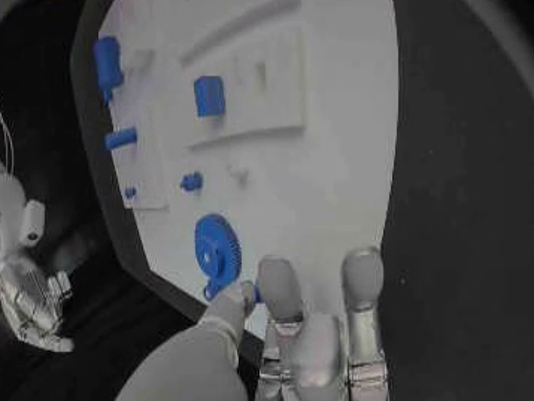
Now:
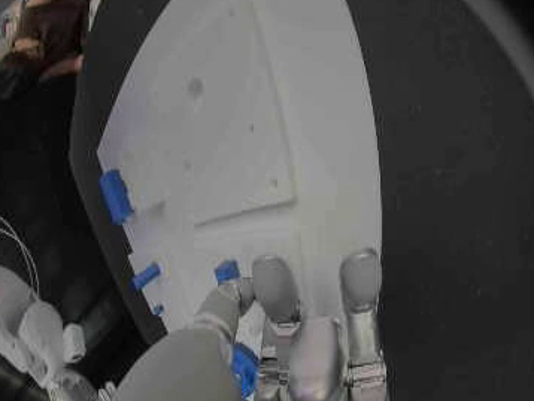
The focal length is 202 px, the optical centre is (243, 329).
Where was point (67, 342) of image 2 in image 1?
[25, 218]
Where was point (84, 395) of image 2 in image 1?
[36, 288]
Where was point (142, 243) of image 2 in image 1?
[126, 117]
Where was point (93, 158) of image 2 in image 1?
[94, 46]
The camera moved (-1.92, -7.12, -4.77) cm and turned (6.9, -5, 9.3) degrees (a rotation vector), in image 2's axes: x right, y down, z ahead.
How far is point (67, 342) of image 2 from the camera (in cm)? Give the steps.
In image 1: (25, 218)
Lens distortion: too large to triangulate
Depth by eye ≈ 25.7 cm
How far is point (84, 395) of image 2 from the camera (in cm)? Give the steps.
In image 1: (36, 288)
Lens distortion: too large to triangulate
Depth by eye ≈ 27.9 cm
